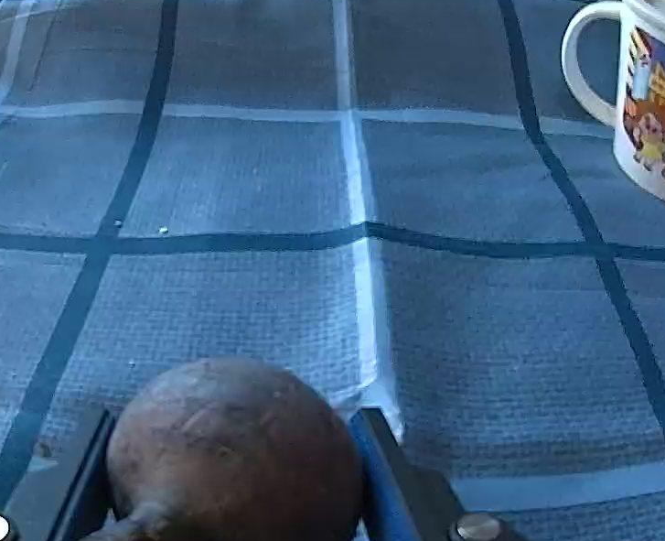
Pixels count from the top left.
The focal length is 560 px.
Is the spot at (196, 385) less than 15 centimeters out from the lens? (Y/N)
Y
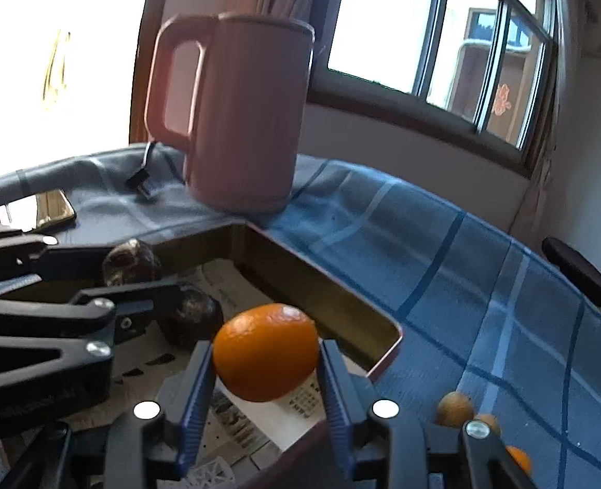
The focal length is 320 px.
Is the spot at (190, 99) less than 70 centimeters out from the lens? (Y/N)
N
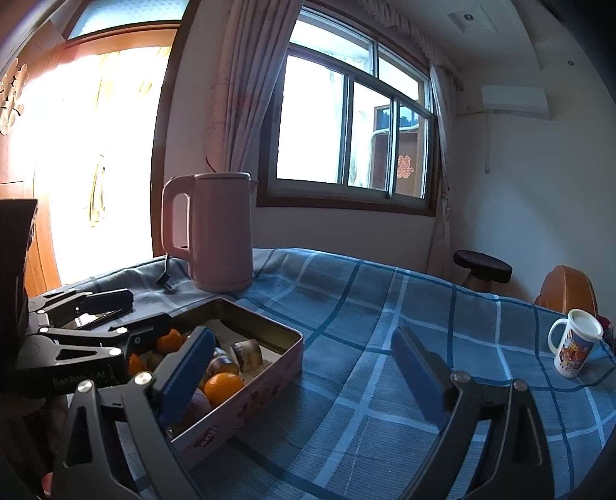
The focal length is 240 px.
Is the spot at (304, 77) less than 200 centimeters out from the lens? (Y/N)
Y
